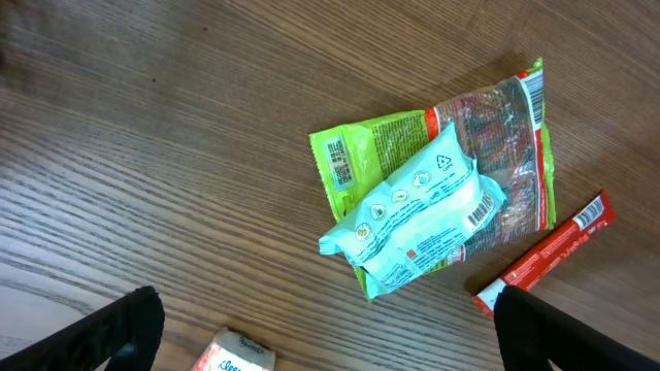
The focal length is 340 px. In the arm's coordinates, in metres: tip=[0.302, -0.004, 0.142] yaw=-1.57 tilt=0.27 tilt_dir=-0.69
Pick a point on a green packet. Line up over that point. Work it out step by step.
Green packet: at (361, 149)
Going straight down, the gripper lands at: (293, 179)
Error right in the image ~ 0.047 m
Error up in the image ~ 0.023 m
Image right, in the arm's axes = (cos(yaw), sin(yaw)) = (cos(-1.57), sin(-1.57)) = (0.001, -1.000)
Image up, in the arm's axes = (-sin(yaw), cos(yaw)) = (1.000, 0.001)
Move = error right * image right + error up * image up = 0.047 * (0.001, -1.000) + 0.023 * (1.000, 0.001) = (0.023, -0.047) m
Goal = tip + move = (0.302, -0.004) + (0.023, -0.047) = (0.325, -0.051) m
Length of the move = sqrt(0.023**2 + (-0.047)**2) = 0.052 m
Lined up before the move (within 0.02 m)? 0.052 >= 0.02, so no
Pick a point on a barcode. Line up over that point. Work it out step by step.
Barcode: at (592, 211)
Going straight down, the gripper lands at: (293, 179)
Error right in the image ~ 0.263 m
Error up in the image ~ -0.036 m
Image right, in the arm's axes = (cos(yaw), sin(yaw)) = (cos(-1.57), sin(-1.57)) = (0.001, -1.000)
Image up, in the arm's axes = (-sin(yaw), cos(yaw)) = (1.000, 0.001)
Move = error right * image right + error up * image up = 0.263 * (0.001, -1.000) + (-0.036) * (1.000, 0.001) = (-0.036, -0.263) m
Goal = tip + move = (0.302, -0.004) + (-0.036, -0.263) = (0.266, -0.267) m
Length of the move = sqrt((-0.036)**2 + (-0.263)**2) = 0.265 m
Lined up before the move (within 0.02 m)? 0.265 >= 0.02, so no
